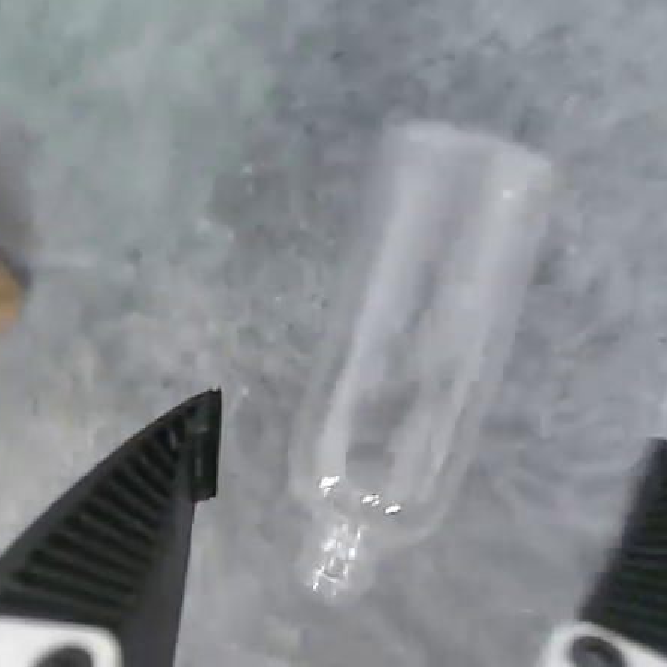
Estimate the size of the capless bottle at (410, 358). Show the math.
Physical size ≈ 13.3 cm
Edge pixels: (340, 593), (479, 130)
Apparent size = √((479 − 340)² + (593 − 130)²) = 483 px
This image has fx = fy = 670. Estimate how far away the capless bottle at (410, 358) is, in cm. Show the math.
Depth = focal length × physical size / apparent size = 670 × 13.3 / 483 = 18.4 cm
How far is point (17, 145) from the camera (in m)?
0.20
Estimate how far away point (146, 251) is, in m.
0.19
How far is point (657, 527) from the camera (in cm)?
9.3
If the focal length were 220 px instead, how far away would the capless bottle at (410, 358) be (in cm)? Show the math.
Depth = focal length × physical size / apparent size = 220 × 13.3 / 483 = 6.1 cm
